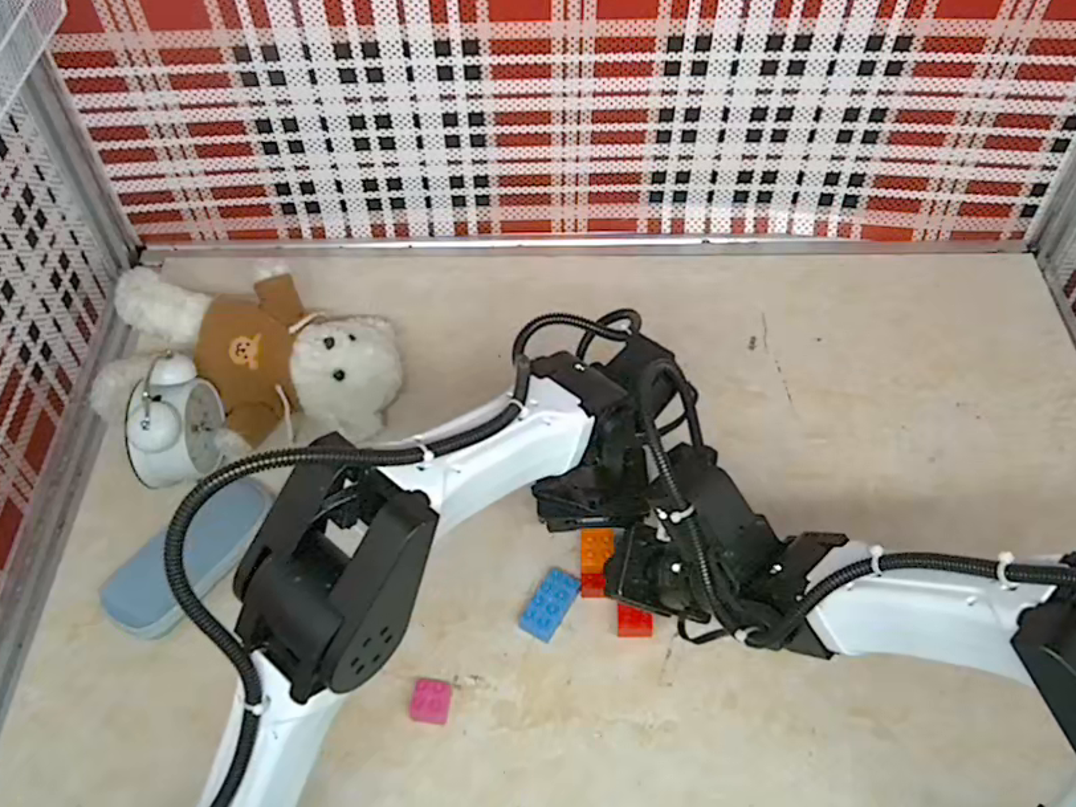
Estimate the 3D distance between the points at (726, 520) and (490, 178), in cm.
64.1
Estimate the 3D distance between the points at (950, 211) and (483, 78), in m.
0.622
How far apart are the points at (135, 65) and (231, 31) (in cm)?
12.2
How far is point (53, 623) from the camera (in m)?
0.930
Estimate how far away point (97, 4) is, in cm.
101.1
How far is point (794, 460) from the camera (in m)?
1.034
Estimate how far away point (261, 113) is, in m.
1.128
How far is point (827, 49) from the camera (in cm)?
107.2
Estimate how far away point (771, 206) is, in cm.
126.8
